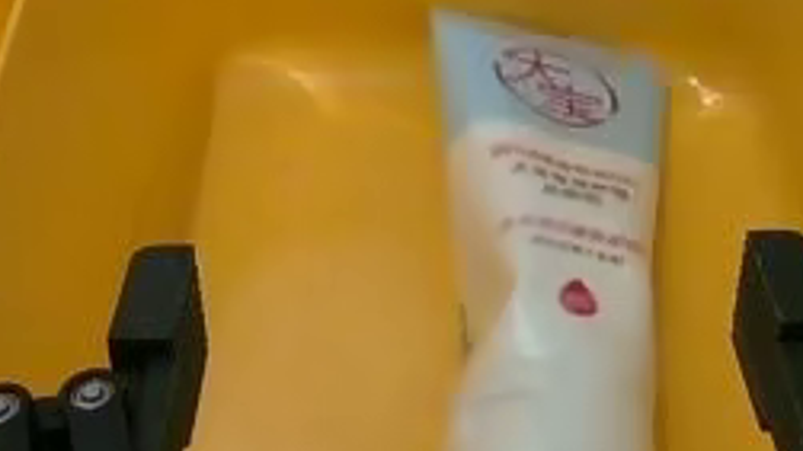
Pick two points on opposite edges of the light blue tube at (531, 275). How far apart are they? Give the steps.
True span ≈ 5.2 cm
Endpoints: (462, 275), (654, 275)
Span in pixels = 654 - 462 = 192 px
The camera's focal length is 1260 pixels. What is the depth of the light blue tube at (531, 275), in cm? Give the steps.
Distance from the camera = focal length * true span / span in pixels = 1260 * 5.2 / 192 = 34.1 cm
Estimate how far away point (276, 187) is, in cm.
38.7
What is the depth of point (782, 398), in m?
0.159
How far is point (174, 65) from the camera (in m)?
0.378
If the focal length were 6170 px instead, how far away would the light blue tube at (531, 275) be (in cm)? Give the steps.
Distance from the camera = focal length * true span / span in pixels = 6170 * 5.2 / 192 = 167.1 cm
